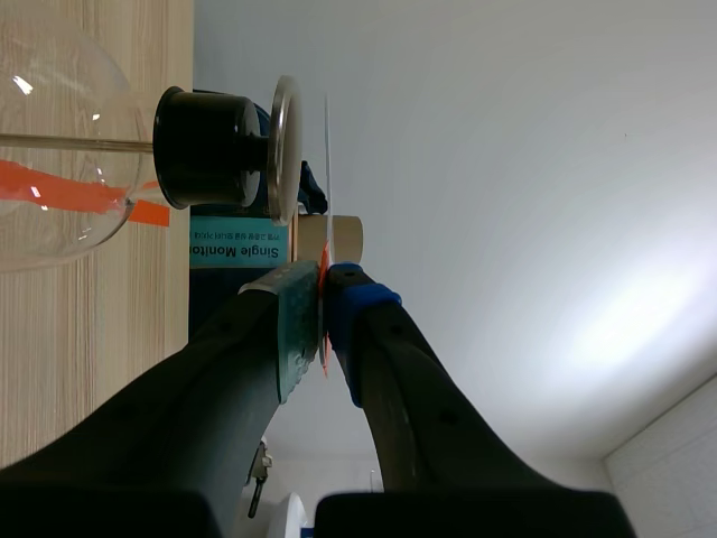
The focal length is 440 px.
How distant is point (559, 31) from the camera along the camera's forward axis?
2.628ft

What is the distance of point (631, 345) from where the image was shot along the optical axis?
155.2cm

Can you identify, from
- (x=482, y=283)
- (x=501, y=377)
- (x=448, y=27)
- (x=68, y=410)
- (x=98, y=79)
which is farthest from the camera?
(x=501, y=377)

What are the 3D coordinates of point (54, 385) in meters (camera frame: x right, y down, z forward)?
(-0.188, 0.072, 0.261)

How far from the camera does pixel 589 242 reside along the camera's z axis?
118.2 cm

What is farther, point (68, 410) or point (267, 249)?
point (267, 249)

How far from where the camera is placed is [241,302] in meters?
0.097

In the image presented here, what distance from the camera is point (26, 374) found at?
9.32 inches

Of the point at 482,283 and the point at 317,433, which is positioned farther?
the point at 317,433

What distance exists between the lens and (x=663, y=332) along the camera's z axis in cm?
148.9

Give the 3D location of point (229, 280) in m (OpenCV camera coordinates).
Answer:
(-0.172, 0.018, 0.554)

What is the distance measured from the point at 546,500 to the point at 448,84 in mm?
927

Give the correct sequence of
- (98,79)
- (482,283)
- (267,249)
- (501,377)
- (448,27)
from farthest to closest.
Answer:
(501,377), (482,283), (448,27), (267,249), (98,79)

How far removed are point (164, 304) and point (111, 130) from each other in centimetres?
32.9

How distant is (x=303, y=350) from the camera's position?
11.6cm

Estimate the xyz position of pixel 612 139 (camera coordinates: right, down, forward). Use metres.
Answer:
(0.545, -0.280, 0.958)

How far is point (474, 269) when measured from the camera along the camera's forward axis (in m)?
1.268

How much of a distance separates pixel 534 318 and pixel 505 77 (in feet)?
2.767

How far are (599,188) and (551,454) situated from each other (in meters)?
1.822

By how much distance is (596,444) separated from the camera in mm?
2240

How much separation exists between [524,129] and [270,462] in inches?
75.52

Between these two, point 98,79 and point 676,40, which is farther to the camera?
point 676,40

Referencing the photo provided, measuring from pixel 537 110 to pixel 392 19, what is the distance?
1.165 ft
